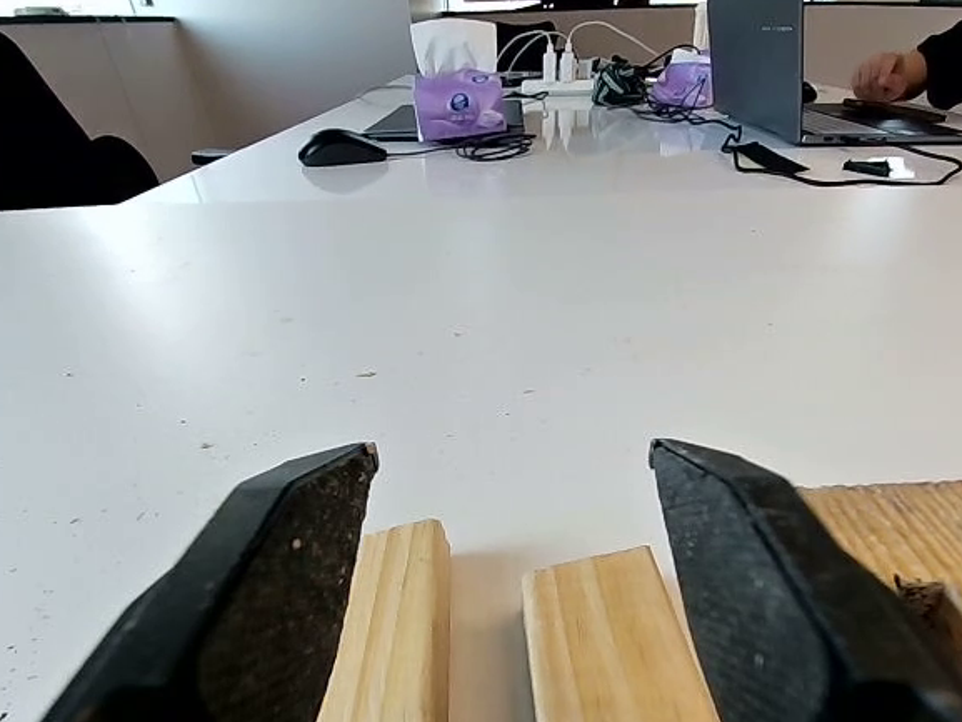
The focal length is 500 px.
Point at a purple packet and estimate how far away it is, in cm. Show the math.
Location: (459, 105)
Edge pixels: (415, 111), (502, 97)
Size in pixels = √((502 - 415)² + (111 - 97)²) = 88 px
Actual size ≈ 11.3 cm
Depth = focal length · actual size / size in pixels = 500 · 11.3 / 88 = 64.2 cm
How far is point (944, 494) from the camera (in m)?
0.139
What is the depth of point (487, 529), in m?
0.178
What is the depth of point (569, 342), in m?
0.285
